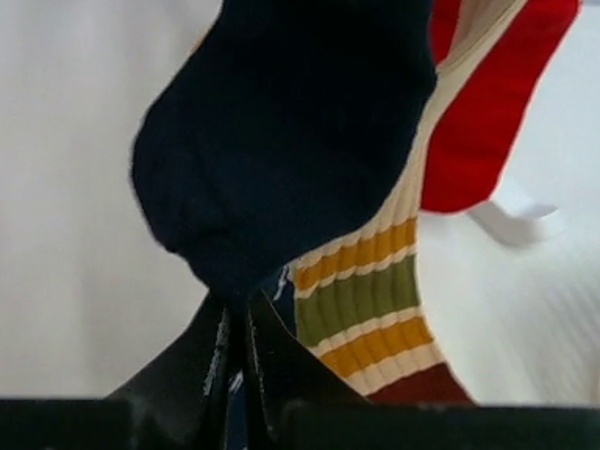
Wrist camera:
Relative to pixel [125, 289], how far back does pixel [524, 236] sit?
82 mm
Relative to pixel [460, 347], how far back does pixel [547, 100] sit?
184 mm
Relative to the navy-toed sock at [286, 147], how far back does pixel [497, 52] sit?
175 mm
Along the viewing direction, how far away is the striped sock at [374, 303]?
313 mm
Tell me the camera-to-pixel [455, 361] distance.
331 mm
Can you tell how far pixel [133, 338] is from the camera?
292 mm
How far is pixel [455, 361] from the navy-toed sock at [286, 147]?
248 mm
